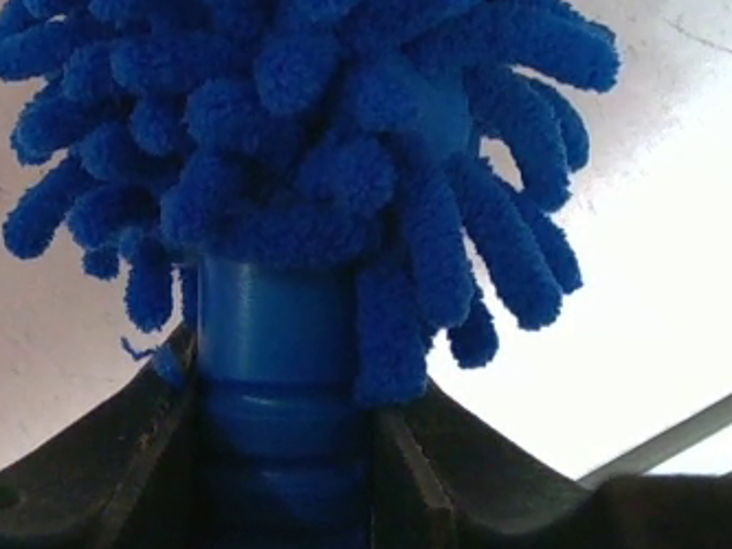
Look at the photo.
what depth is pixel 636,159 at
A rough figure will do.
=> 20 cm
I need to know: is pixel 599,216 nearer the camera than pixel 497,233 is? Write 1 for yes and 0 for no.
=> 0
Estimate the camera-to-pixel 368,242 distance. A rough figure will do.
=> 11 cm
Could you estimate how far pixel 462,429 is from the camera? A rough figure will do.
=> 10 cm
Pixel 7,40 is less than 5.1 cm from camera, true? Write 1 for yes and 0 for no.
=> 0
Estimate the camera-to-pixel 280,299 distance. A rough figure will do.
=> 11 cm
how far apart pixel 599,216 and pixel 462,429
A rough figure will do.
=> 12 cm
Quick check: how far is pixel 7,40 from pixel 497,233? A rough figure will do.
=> 7 cm
